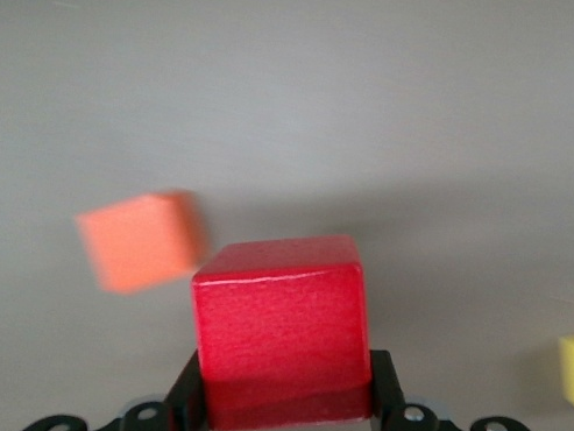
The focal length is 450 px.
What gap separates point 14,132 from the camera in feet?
1.054

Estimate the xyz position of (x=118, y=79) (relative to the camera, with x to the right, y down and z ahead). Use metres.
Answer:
(-0.115, -0.093, 0.313)

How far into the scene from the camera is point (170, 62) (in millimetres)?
310

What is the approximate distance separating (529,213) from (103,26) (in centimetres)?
32.4

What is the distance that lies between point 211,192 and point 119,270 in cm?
7.9

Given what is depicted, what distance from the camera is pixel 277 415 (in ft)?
0.455

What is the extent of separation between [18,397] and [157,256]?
174 mm

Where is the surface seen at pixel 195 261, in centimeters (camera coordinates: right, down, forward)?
(-5.6, 2.8, 28.3)

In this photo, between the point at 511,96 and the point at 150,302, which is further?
the point at 150,302

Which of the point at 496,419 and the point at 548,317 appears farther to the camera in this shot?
the point at 548,317

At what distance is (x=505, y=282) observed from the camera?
1.048ft

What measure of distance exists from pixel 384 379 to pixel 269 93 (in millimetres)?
223

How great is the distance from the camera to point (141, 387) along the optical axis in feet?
1.119

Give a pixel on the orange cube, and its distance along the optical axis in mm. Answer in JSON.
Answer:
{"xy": [139, 240], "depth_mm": 278}

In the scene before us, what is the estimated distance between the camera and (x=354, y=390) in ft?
0.446

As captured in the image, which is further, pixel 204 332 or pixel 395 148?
pixel 395 148

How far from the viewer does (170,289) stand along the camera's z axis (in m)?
0.331

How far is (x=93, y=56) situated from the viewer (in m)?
0.312
